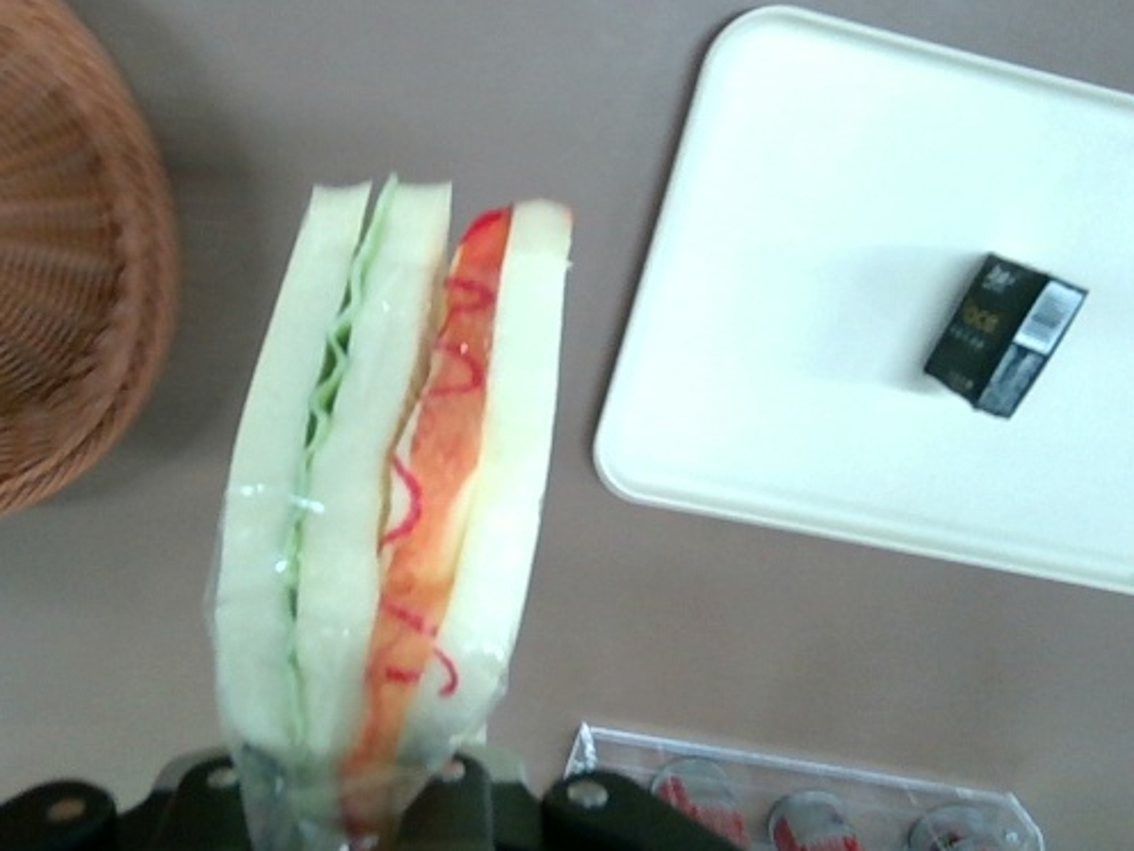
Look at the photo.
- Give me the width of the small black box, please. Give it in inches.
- 2.1 inches.
